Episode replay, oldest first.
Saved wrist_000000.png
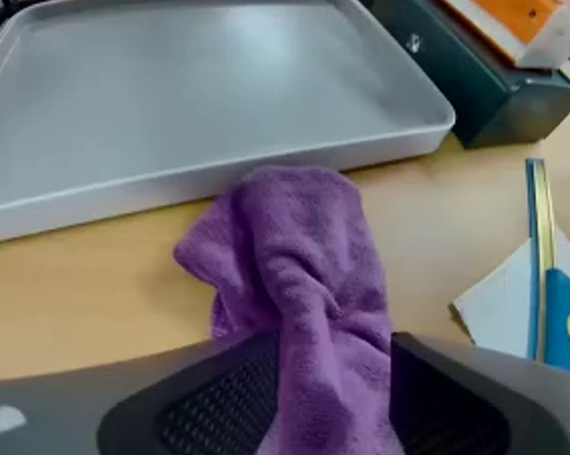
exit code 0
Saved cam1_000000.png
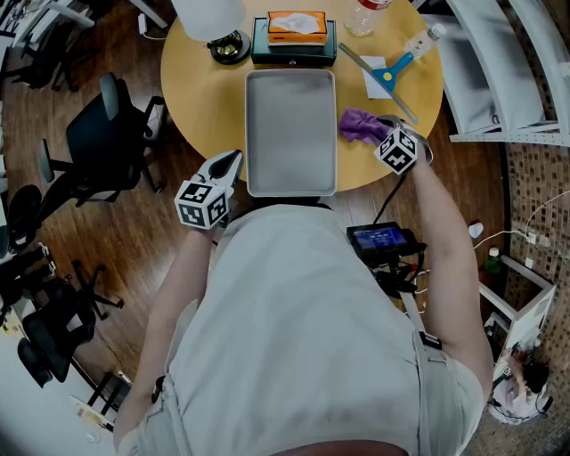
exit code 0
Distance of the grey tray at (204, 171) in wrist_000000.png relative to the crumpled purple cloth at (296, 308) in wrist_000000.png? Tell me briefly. I'd say 93 millimetres.
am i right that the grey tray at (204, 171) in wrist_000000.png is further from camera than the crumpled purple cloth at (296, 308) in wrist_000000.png Yes.
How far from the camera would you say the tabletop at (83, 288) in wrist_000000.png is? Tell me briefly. It's 159 millimetres away.
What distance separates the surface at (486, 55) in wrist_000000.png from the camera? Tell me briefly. I'd estimate 203 millimetres.
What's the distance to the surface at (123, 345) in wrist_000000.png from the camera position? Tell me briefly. Its depth is about 149 millimetres.
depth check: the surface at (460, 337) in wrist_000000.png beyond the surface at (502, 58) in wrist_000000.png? No.
